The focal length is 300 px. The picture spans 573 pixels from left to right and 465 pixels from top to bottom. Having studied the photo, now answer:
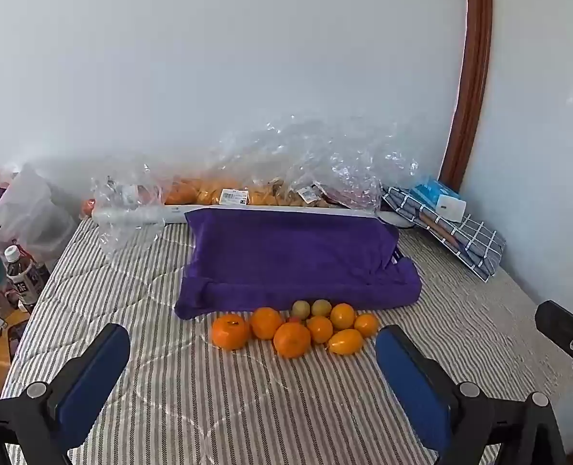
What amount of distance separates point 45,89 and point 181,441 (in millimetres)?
719

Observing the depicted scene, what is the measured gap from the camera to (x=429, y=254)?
55.9 cm

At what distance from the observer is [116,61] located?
46.7 cm

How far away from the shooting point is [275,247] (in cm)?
50.0

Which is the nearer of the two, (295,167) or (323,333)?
(323,333)

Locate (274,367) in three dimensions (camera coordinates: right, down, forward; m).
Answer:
(-0.011, 0.150, 0.307)

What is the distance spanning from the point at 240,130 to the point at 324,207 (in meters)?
0.248

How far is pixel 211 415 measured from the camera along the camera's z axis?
24.3 cm

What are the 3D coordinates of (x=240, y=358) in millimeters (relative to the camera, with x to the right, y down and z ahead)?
(-50, 144, 311)

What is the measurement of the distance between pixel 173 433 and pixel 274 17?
28.04 inches

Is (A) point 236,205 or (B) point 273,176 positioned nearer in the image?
(A) point 236,205

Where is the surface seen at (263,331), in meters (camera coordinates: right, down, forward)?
(-0.025, 0.113, 0.327)

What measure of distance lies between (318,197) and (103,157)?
500 mm

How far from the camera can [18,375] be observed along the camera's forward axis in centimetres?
20.6

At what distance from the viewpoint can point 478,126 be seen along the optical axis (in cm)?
68.2

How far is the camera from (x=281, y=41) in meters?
0.537

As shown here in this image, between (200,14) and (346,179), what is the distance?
0.475 meters

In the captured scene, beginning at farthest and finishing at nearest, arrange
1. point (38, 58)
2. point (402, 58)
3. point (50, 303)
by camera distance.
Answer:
point (402, 58) > point (38, 58) > point (50, 303)

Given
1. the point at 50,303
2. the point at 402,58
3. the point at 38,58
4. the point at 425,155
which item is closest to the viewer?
the point at 50,303

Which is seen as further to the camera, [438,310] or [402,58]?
[402,58]

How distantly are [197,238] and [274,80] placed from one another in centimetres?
38.1

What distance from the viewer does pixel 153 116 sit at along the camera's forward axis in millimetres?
556

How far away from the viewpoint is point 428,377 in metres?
0.075
